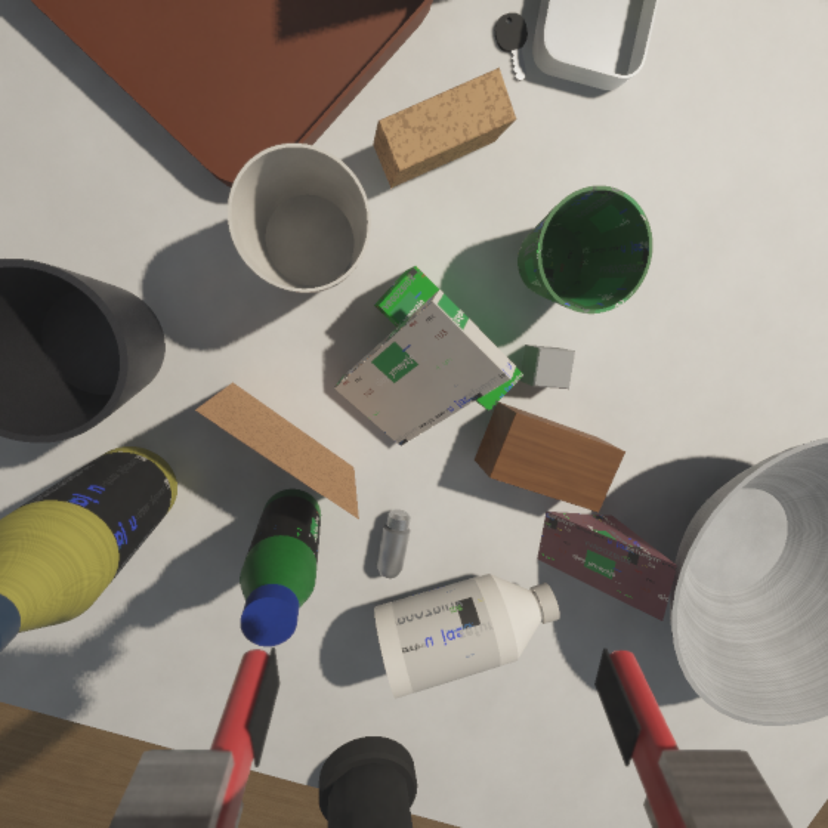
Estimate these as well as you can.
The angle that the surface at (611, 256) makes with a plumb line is 10°.
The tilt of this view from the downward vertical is 15°.
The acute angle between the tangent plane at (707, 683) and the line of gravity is 33°.
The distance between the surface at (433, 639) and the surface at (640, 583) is 6.4 inches.
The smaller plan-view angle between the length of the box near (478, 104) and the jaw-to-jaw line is 25°.
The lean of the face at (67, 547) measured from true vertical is 28°.
